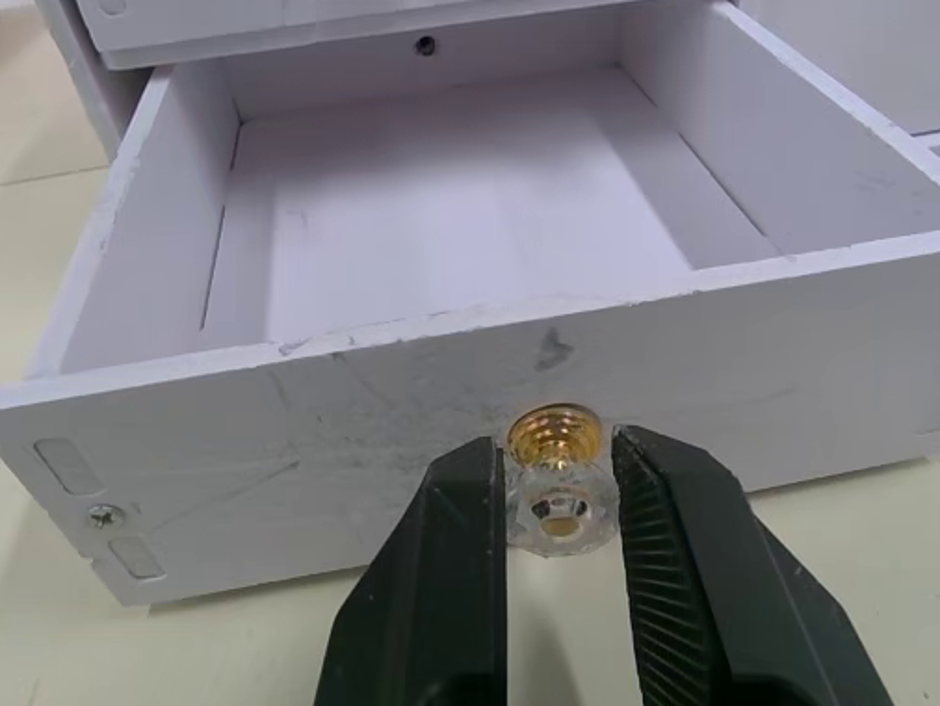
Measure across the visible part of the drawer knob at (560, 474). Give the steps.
Actual span: about 2.2 cm
Endpoints: (559, 403), (563, 556)
Span in the image = sqrt((563 - 559)^2 + (556 - 403)^2) = 153 px
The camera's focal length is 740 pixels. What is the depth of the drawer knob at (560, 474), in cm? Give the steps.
Depth = focal length * actual span / span in the image = 740 * 2.2 / 153 = 10.6 cm
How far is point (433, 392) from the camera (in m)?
0.096
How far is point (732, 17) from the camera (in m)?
0.173
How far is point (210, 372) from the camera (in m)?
0.090
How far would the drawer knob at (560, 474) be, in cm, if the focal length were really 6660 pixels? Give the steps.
Depth = focal length * actual span / span in the image = 6660 * 2.2 / 153 = 95.8 cm
